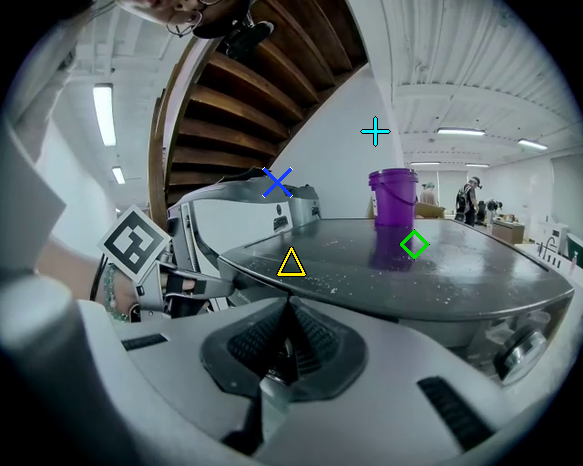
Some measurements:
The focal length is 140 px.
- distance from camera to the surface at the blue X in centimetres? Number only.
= 70.9
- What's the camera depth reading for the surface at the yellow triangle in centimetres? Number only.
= 19.5
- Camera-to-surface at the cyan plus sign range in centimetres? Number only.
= 109.5
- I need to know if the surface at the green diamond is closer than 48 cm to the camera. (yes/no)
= yes
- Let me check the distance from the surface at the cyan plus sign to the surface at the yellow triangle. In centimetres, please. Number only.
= 163.1
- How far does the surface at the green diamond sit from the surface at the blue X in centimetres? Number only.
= 65.7
